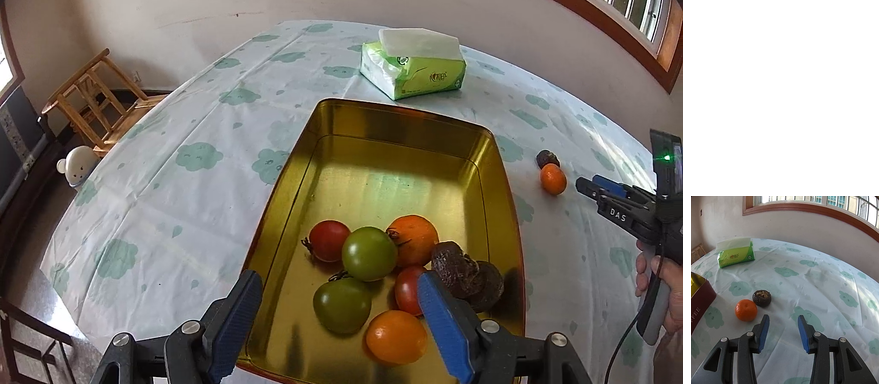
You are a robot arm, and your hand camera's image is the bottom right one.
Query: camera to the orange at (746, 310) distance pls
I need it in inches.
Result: 4.9
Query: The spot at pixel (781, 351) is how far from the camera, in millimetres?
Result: 110
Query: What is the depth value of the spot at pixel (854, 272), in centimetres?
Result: 29.7
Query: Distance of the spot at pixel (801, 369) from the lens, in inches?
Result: 3.5
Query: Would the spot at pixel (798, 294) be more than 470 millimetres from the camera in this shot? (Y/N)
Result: N
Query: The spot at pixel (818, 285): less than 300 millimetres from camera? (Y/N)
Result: Y
